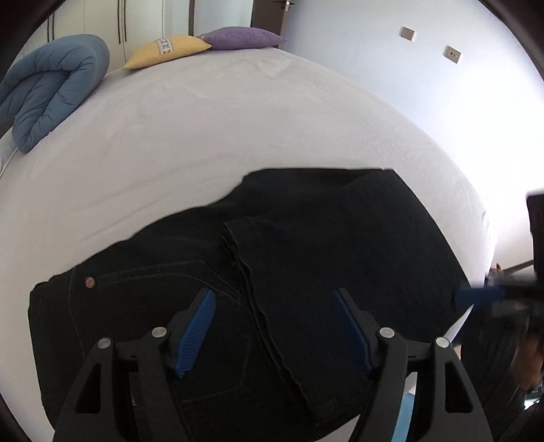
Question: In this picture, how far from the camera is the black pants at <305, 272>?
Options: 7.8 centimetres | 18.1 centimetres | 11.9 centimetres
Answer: 18.1 centimetres

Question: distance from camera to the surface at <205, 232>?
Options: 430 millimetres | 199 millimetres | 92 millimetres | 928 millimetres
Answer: 199 millimetres

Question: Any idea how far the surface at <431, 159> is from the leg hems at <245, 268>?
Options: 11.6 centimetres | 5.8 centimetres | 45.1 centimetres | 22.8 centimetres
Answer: 45.1 centimetres

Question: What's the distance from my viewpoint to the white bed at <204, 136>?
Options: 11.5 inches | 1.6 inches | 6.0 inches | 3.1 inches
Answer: 11.5 inches

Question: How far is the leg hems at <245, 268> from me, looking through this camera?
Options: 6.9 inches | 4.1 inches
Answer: 6.9 inches

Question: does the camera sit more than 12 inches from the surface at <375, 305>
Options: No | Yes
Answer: No

